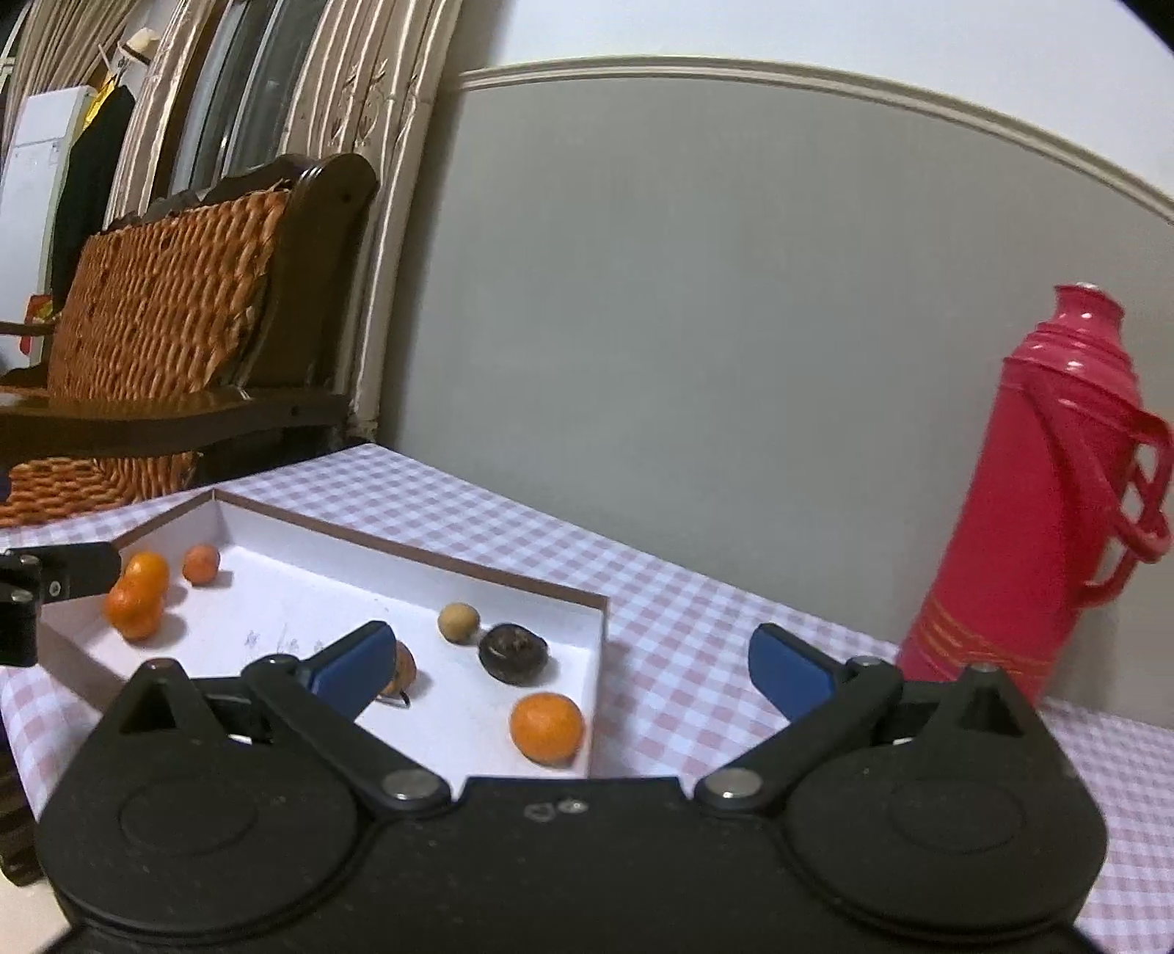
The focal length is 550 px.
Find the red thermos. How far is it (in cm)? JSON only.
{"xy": [1041, 529], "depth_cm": 28.9}
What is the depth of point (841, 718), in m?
0.069
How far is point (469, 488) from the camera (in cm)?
63.4
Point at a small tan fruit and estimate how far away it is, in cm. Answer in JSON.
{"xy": [459, 623], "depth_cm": 34.5}
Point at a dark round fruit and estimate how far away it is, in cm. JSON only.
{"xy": [513, 649], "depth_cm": 32.4}
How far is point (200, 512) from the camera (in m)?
0.357
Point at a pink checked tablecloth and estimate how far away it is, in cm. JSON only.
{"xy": [698, 609], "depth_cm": 46.9}
